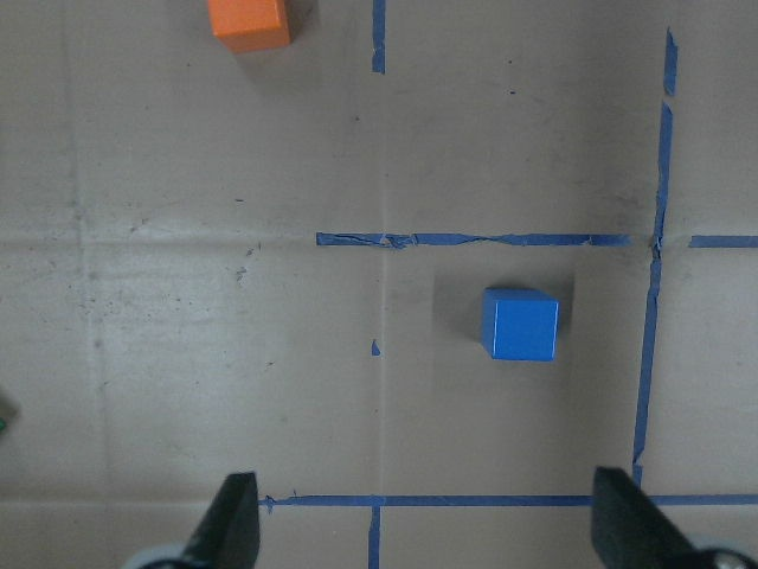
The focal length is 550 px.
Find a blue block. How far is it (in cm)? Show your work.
Position in the image: (519, 319)
Endpoints: (517, 359), (521, 289)
Span in the image = √((521 - 517)² + (359 - 289)²) = 70 px
Real span ≈ 5.9 cm
Distance from the camera = focal length × real span / span in the image = 550 × 5.9 / 70 = 46.4 cm
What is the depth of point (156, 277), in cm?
47.0
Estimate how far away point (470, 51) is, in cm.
44.0
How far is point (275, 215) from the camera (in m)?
0.461
